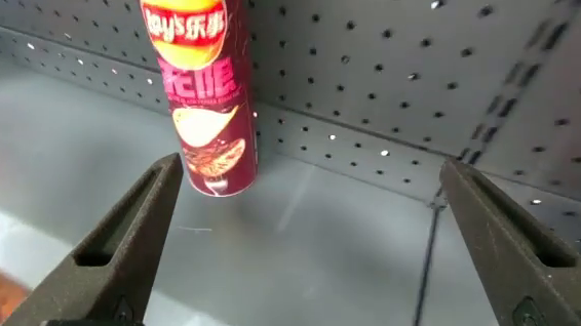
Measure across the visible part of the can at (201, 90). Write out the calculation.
Actual size ≈ 5.7 cm
Edge pixels: (167, 96), (249, 83)
Size in pixels = √((249 - 167)² + (96 - 83)²) = 83 px
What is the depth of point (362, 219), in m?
0.317
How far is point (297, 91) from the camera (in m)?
0.288
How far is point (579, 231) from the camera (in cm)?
27.0
